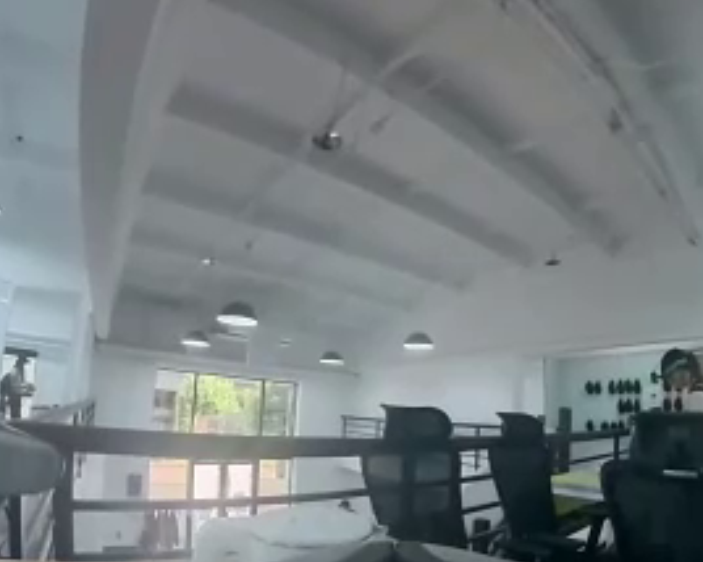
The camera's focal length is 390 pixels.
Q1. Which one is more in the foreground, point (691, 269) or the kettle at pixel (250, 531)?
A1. The kettle at pixel (250, 531).

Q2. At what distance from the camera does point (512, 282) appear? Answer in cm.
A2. 602.7 cm.

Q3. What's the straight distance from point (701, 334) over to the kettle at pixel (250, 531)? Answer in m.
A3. 5.631 m.

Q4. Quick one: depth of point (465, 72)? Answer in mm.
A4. 2855 mm.

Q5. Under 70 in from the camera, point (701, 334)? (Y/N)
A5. N.

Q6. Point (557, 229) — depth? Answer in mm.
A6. 4976 mm.

